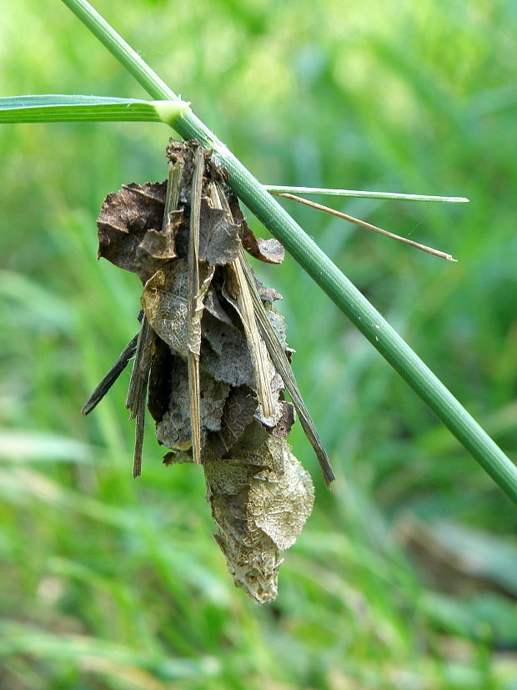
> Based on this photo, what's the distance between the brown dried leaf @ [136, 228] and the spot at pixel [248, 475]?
~0.022 m
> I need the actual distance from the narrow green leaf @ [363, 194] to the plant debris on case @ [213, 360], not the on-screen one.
~0.017 m
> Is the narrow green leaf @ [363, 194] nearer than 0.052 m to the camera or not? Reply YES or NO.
NO
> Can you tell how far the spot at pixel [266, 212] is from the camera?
~0.082 m
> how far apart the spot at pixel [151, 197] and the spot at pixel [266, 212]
~0.011 m
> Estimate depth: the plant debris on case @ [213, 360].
~0.089 m
